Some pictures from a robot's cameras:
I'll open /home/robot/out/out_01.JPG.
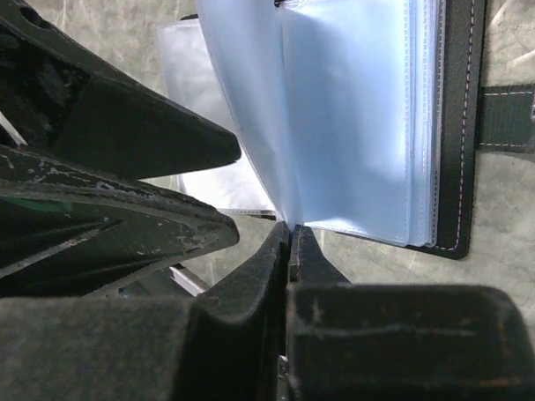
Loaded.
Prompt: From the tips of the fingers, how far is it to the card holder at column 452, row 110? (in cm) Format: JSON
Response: {"estimate_cm": 7.4}

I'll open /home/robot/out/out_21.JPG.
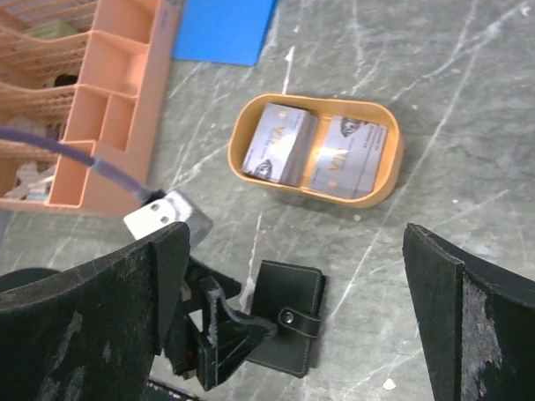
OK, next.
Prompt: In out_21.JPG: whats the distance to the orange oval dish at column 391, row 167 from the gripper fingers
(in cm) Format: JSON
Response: {"estimate_cm": 22.4}

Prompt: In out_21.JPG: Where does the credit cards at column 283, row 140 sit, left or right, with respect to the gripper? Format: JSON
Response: {"estimate": "left"}

